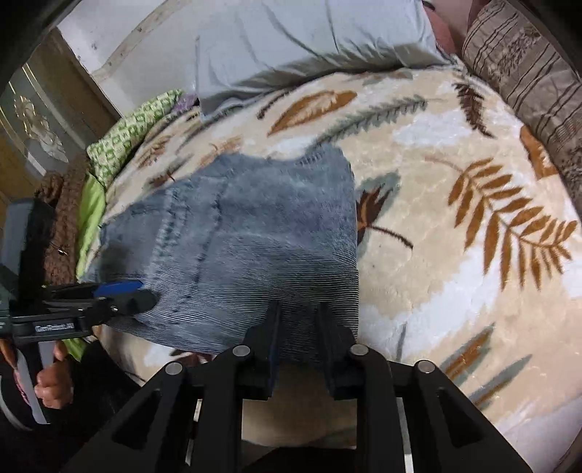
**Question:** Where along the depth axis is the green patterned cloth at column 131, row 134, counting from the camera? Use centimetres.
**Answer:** 53.7 cm.

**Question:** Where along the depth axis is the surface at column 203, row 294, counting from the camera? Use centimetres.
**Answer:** 15.8 cm.

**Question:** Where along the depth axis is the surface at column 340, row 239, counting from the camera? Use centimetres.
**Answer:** 14.7 cm.

